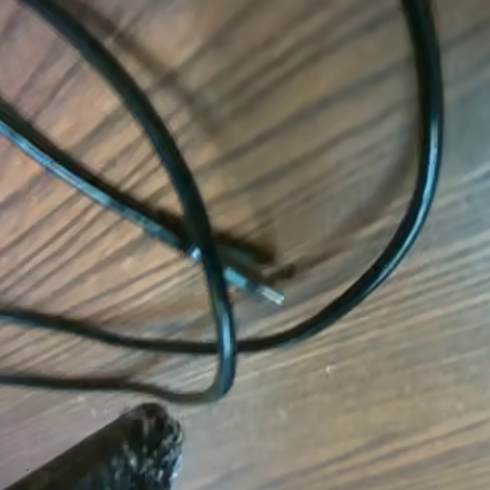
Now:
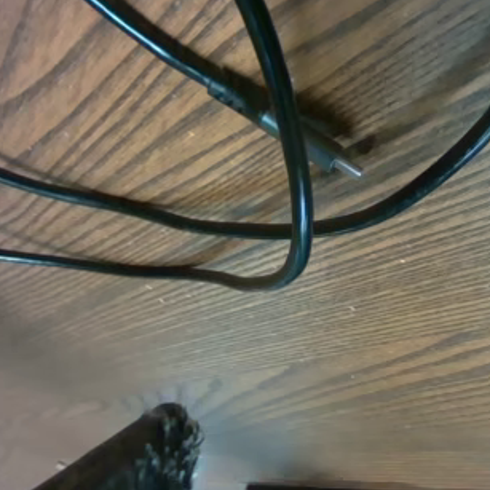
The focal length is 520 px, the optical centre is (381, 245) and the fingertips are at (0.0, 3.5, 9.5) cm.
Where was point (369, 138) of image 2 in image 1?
[289, 266]
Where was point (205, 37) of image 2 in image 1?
[142, 184]
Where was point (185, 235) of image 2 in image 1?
[118, 350]
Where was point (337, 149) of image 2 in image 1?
[258, 277]
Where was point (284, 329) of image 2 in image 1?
[218, 436]
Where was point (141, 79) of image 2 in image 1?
[82, 215]
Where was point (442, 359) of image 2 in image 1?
[374, 459]
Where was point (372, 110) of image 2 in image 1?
[291, 244]
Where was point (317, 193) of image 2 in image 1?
[241, 315]
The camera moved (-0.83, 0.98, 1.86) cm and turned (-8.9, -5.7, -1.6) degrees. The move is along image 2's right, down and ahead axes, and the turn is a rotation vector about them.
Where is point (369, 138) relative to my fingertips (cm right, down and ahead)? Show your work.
Same point in image 1: (289, 266)
Lens distortion: small
Without the rotation = (289, 266) rotated by (8.9, 5.7, 1.6) degrees = (342, 183)
Disparity in y = 183 - 138 = 45 px
Pixels from centre = 183 - 245 = -62 px
Depth = (focal length * move down - pixels from centre * move ahead) / disparity = (520 * 0.98 - (-62) * 1.86) / 45 = (509.6 - (-115.32)) / 45 = 624.92 / 45 = 13.9 cm
Right of the camera = (x - centre x) * depth / focal length = (369 - 381) * 13.9 / 520 = -0.3 cm
Down from the camera = (y - centre y) * depth / focal length = (138 - 245) * 13.9 / 520 = -2.9 cm
Offset = (right, down, depth) - fingertips = (-0.3, -2.9, 13.9) - (0.0, 3.5, 9.5) = (-0.3, -6.4, 4.4) cm
Would closing now pinch that exact spot? no
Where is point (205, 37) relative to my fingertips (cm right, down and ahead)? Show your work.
Same point in image 1: (142, 184)
Lens distortion: small
Without the rotation = (142, 184) rotated by (8.9, 5.7, 1.6) degrees = (199, 98)
Disparity in y = 98 - 37 = 61 px
Pixels from centre = 98 - 245 = -147 px
Depth = (focal length * move down - pixels from centre * move ahead) / disparity = (520 * 0.98 - (-147) * 1.86) / 61 = (509.6 - (-273.42)) / 61 = 783.02 / 61 = 12.8 cm
Right of the camera = (x - centre x) * depth / focal length = (205 - 381) * 12.8 / 520 = -4.3 cm
Down from the camera = (y - centre y) * depth / focal length = (37 - 245) * 12.8 / 520 = -5.1 cm
Offset = (right, down, depth) - fingertips = (-4.3, -5.1, 12.8) - (0.0, 3.5, 9.5) = (-4.3, -8.6, 3.3) cm
Would closing now pinch that exact spot? no
